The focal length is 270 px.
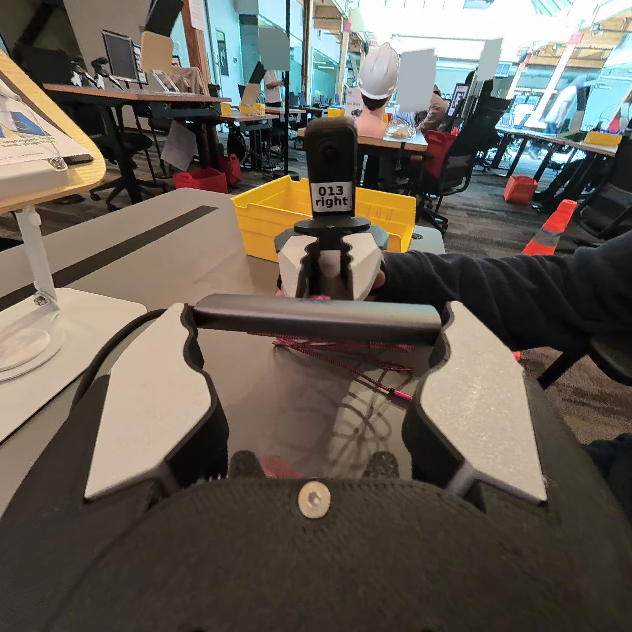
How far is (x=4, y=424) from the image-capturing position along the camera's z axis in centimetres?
22.9

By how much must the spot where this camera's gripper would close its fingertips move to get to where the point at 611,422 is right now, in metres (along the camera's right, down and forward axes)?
(1.224, 0.453, 0.957)

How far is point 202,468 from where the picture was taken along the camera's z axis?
69 millimetres

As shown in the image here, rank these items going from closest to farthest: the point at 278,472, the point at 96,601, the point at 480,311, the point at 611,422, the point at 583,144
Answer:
the point at 96,601, the point at 278,472, the point at 480,311, the point at 611,422, the point at 583,144

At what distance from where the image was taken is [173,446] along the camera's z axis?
61 millimetres

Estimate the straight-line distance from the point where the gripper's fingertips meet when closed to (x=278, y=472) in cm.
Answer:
16.3

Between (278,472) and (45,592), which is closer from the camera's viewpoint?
(45,592)

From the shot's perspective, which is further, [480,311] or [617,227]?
[617,227]

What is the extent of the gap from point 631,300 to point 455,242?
2.455 metres

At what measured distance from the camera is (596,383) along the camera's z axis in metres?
1.268

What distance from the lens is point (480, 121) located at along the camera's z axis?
190.6 centimetres

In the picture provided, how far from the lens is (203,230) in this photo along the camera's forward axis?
57.5 cm

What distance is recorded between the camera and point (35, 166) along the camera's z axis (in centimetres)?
22.8

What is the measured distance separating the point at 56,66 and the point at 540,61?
23.734ft

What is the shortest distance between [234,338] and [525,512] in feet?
1.042

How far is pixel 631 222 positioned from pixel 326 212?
248.3cm

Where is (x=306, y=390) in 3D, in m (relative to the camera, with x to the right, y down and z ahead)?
(-0.010, 0.079, 0.282)

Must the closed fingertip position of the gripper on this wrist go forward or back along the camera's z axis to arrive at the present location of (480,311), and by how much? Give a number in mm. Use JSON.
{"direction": "forward", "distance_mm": 202}

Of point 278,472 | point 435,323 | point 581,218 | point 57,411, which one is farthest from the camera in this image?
point 581,218

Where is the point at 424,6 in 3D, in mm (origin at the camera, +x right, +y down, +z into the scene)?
(1935, -5535, 4746)

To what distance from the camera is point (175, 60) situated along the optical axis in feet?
11.270

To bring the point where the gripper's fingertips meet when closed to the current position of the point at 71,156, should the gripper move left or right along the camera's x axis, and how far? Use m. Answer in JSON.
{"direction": "left", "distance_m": 0.241}

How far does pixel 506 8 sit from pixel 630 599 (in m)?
7.722

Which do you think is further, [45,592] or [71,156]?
[71,156]

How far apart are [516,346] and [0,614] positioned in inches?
18.21

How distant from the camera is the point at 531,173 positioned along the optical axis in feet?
15.034

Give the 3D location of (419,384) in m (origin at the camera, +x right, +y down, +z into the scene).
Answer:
(0.030, 0.020, 0.078)
